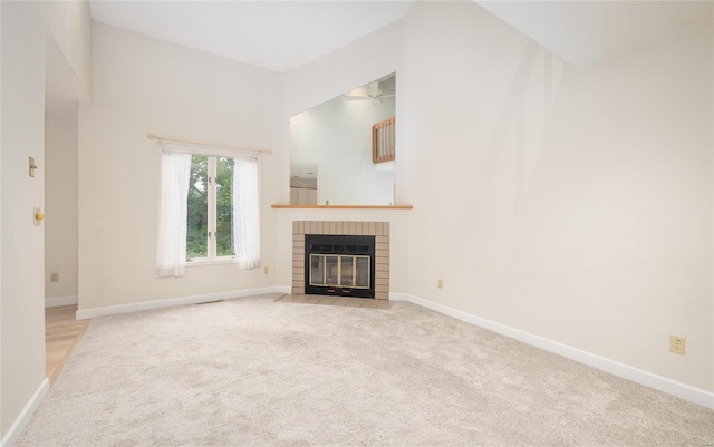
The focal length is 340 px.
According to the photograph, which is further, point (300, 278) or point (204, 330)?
point (300, 278)

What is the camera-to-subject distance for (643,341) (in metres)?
2.22

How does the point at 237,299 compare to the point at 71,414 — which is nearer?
the point at 71,414

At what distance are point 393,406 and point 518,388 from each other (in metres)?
0.82

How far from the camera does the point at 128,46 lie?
3.89 meters

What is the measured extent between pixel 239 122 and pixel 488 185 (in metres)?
3.29

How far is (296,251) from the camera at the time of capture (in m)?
4.80

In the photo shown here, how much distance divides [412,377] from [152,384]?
1.67 metres

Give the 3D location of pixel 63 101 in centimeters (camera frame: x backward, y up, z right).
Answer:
(-369, 130, -315)

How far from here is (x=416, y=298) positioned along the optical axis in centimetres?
420

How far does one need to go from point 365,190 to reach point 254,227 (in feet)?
10.7

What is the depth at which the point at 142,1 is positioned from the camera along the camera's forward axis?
11.3 ft

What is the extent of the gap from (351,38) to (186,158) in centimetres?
259

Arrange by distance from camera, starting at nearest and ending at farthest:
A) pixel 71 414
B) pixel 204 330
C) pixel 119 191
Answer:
pixel 71 414 < pixel 204 330 < pixel 119 191

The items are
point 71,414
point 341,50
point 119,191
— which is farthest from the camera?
point 341,50

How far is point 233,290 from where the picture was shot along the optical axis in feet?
15.2

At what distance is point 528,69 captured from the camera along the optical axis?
288 cm

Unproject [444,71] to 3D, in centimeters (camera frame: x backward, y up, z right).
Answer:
(-373, 164, 95)

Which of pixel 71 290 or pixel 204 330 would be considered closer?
pixel 204 330

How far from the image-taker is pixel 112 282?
3.85m

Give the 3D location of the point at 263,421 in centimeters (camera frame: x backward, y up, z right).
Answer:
(-178, -102, -48)

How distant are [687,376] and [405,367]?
1661mm

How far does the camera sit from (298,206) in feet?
15.6
